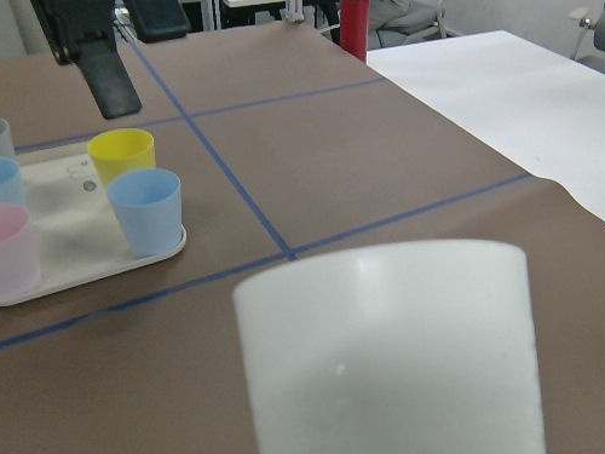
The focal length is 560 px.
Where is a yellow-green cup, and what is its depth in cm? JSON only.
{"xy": [121, 150], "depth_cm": 59.0}
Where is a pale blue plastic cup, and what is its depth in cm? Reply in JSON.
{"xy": [145, 196], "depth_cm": 54.4}
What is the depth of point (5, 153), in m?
0.614
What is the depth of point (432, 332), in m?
0.116
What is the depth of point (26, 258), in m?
0.491
